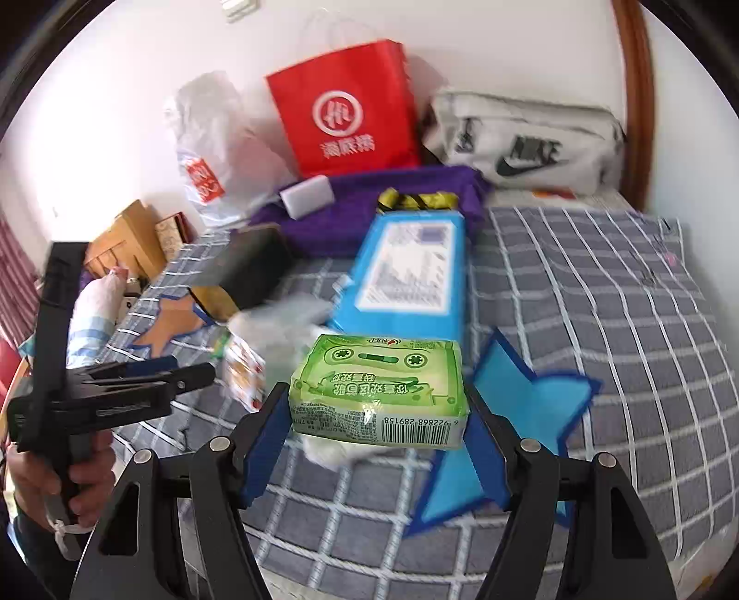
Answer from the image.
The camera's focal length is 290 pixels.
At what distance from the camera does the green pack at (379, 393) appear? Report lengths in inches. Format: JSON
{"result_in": 4.0}
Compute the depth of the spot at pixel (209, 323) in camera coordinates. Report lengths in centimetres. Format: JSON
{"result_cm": 31.9}
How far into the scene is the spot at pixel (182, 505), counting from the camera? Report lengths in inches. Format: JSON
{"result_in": 6.3}
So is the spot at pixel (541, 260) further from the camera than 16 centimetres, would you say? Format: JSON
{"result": true}
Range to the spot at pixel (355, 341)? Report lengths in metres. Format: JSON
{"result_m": 0.134}
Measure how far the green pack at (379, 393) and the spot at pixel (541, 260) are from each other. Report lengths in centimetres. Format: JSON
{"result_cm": 26.0}
